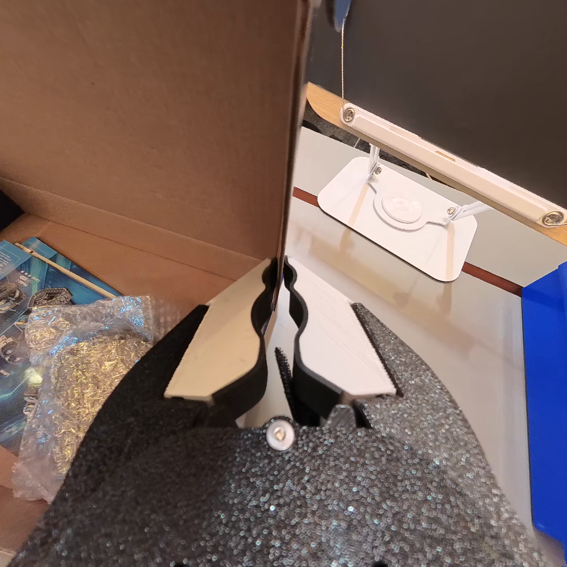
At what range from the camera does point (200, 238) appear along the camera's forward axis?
0.215 metres

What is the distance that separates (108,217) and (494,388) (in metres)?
0.437

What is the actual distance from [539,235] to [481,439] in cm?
35.5

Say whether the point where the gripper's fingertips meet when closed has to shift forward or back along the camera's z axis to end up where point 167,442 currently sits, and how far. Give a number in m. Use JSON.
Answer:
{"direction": "back", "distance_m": 0.102}

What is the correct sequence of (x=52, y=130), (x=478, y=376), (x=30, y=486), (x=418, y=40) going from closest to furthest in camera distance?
(x=52, y=130) → (x=30, y=486) → (x=418, y=40) → (x=478, y=376)

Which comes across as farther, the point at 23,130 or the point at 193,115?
the point at 23,130

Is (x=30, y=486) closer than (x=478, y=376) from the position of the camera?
Yes

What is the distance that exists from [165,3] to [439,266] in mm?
361

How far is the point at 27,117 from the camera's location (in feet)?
0.474

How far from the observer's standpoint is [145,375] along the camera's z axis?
0.068 m

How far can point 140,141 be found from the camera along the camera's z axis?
13.5 cm

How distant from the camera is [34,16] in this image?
0.094 meters

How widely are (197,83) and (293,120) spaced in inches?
1.68

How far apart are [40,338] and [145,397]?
21.8cm

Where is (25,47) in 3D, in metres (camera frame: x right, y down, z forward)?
(-0.115, -0.105, 0.106)

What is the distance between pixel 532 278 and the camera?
0.342 meters

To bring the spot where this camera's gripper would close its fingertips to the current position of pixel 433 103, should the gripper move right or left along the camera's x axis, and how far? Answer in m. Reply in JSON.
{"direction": "right", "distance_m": 0.128}

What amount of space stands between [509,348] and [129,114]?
1.373ft

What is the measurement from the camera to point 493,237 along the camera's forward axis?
37.2cm

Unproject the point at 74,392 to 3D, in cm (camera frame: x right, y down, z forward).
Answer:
(-16.4, 8.6, 18.7)

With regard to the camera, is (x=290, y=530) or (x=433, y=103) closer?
(x=290, y=530)

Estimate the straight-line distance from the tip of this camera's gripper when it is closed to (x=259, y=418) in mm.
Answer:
155

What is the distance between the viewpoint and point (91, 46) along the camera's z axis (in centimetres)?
9.7

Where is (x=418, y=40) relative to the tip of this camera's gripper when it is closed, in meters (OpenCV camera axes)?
(0.108, -0.179, 0.038)

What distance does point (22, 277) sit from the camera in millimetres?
239

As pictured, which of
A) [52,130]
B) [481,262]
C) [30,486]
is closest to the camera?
[52,130]

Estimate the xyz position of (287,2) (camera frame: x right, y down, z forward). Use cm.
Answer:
(0.1, -8.3, 7.0)
